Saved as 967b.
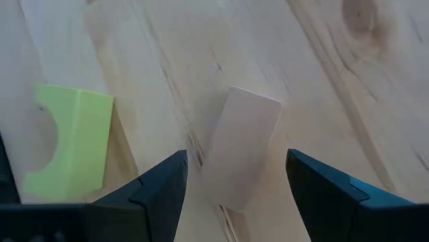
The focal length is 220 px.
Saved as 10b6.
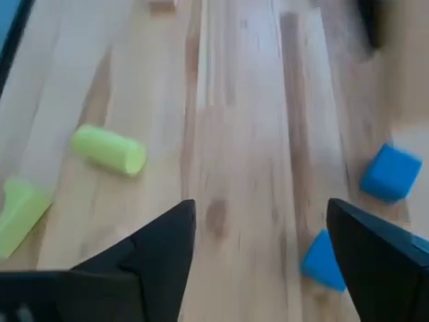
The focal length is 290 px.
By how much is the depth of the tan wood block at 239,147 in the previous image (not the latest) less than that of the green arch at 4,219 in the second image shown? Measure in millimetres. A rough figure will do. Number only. 117
